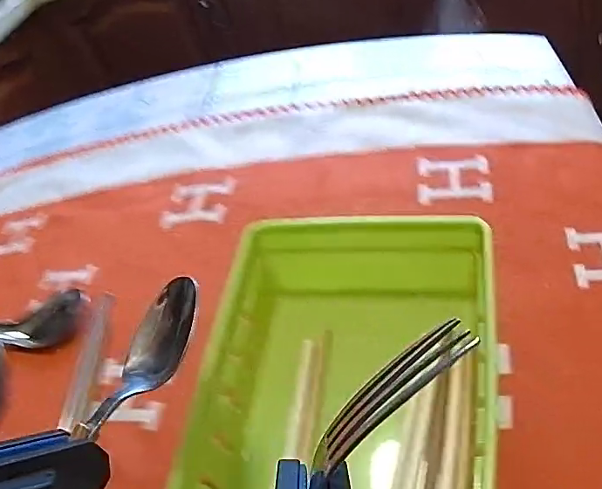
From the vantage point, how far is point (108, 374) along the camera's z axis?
0.288 metres

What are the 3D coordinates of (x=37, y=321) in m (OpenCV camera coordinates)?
(-0.177, 0.046, 0.327)

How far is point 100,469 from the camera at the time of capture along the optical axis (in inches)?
5.57

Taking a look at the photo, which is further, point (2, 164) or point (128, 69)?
point (128, 69)

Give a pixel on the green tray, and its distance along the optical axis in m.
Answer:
(362,238), 0.263 m

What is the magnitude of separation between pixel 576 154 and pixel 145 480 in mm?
337

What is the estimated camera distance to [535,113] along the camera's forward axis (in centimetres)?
37.3

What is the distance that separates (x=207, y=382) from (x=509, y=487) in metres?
0.136

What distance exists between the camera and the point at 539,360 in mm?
235

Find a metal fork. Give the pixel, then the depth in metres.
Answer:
(406, 378), 0.111 metres

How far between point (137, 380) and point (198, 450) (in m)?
0.055

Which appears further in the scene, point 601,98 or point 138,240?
point 601,98

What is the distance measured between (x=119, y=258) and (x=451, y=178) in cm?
22.8

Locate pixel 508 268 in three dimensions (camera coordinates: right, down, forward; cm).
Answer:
(11.3, 1.0, 27.7)

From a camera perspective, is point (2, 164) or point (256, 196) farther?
point (2, 164)

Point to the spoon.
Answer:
[161,334]

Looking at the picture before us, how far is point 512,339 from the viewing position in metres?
0.247

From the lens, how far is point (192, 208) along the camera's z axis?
374mm

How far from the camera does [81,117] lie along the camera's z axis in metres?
0.557

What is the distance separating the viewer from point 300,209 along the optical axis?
34.6 centimetres
